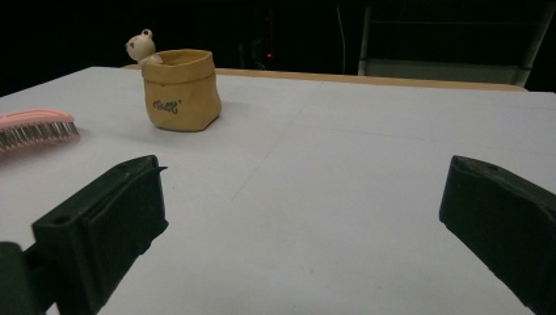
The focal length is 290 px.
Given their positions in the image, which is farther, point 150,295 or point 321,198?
point 321,198

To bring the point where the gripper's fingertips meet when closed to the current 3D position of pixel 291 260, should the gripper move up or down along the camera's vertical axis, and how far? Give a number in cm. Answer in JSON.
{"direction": "down", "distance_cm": 5.6}

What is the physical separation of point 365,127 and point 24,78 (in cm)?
133.9

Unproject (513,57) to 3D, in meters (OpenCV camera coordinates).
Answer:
(1.123, -0.477, 1.346)

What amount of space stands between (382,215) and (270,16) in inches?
78.66

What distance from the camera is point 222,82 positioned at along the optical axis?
18.52 inches

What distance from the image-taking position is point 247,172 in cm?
25.1

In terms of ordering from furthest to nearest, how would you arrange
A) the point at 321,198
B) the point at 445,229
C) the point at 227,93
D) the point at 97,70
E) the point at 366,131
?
1. the point at 97,70
2. the point at 227,93
3. the point at 366,131
4. the point at 321,198
5. the point at 445,229

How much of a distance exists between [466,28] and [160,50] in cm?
155.2

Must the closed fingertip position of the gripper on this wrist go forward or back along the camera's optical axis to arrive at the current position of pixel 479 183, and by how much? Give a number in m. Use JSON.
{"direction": "back", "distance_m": 0.036}

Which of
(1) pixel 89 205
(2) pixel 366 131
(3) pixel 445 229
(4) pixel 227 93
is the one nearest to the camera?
(1) pixel 89 205

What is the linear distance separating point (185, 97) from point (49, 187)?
0.482 feet

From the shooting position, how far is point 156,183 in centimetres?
8.3

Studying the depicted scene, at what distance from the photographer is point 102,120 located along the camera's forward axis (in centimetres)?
37.0

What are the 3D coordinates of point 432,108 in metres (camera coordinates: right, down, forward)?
(0.183, -0.058, 0.335)

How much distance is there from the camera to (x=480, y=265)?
6.38 inches

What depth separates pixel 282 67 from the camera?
6.675ft

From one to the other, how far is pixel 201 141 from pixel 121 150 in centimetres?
8.4

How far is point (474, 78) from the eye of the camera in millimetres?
1462

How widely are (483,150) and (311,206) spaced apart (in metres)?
0.174

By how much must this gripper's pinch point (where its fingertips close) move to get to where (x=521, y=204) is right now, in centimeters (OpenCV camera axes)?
(4.8, 0.4, -4.6)

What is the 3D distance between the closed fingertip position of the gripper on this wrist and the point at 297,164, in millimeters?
145

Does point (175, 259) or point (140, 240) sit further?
point (175, 259)

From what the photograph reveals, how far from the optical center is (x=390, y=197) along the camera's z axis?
213 millimetres

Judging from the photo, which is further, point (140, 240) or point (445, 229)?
point (445, 229)

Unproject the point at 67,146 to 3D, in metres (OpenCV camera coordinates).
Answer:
(-0.234, -0.012, 0.315)

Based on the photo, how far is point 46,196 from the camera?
241mm
